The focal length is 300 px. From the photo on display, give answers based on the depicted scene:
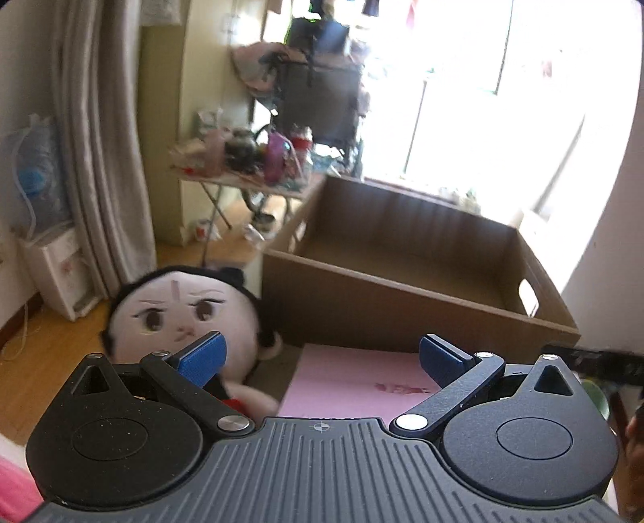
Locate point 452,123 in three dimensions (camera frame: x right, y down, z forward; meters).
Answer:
(0.935, -1.077, 1.933)

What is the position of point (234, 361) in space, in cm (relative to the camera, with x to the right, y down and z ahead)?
(-7.2, 7.3, 22.5)

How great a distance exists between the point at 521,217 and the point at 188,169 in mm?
1698

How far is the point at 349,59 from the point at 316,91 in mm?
228

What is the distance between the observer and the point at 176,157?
951 mm

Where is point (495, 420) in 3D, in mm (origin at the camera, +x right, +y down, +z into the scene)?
(40, 35, 57)

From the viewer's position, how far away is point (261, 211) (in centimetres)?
173.8

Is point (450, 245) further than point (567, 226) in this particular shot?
No

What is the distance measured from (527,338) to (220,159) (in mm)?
981

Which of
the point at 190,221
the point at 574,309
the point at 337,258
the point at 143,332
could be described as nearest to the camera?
the point at 143,332

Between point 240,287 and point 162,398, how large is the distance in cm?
21.4

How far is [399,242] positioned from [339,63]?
1.00 metres

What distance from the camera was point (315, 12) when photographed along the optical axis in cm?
105.7

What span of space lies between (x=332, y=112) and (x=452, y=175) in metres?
1.25

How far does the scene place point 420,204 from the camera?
49.6 centimetres

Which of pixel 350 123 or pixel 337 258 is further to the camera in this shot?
pixel 350 123

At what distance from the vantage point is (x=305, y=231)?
1.532ft

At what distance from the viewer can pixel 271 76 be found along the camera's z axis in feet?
4.00

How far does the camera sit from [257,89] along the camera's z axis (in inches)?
50.68

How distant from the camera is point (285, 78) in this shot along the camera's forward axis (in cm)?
121.9

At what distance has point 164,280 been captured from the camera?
9.76 inches

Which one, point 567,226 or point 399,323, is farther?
point 567,226

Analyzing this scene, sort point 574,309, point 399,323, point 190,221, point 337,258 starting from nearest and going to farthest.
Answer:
point 399,323 < point 337,258 < point 574,309 < point 190,221
